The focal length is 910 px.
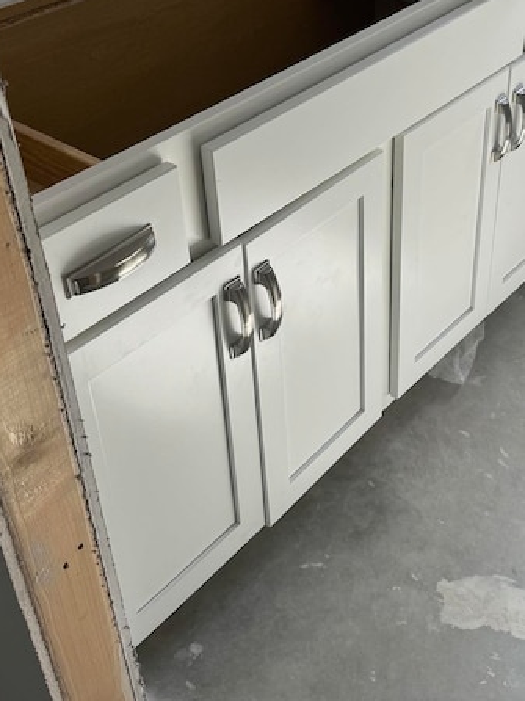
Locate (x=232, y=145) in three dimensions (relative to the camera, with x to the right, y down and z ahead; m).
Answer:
(-0.04, -0.25, 1.09)

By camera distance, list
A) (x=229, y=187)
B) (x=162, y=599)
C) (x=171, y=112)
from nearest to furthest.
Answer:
1. (x=229, y=187)
2. (x=162, y=599)
3. (x=171, y=112)

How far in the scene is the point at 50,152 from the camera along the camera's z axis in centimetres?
107

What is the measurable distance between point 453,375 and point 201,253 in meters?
0.90

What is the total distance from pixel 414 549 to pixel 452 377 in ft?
1.43

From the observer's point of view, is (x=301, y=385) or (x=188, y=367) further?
(x=301, y=385)

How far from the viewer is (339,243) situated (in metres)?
1.35

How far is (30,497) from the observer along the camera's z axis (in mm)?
904

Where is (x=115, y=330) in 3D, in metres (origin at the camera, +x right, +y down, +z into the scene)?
(-0.17, -0.03, 1.07)

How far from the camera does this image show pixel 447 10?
1.39m

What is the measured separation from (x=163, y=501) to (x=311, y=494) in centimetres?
48

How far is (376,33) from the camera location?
1286mm

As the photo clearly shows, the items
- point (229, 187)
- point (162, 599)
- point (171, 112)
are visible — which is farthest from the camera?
point (171, 112)

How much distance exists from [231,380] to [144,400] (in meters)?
0.14

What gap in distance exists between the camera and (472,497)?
1.67 meters

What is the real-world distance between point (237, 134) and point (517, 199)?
883mm

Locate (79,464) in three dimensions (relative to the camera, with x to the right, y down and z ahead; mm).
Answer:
(-181, 112, 938)

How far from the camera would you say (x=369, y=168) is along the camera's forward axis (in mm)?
1327

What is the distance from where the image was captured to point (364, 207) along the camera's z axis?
4.48 feet

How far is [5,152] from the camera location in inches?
27.7

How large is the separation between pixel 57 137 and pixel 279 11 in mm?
553

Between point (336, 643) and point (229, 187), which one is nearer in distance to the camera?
point (229, 187)

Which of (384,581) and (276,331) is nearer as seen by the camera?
(276,331)
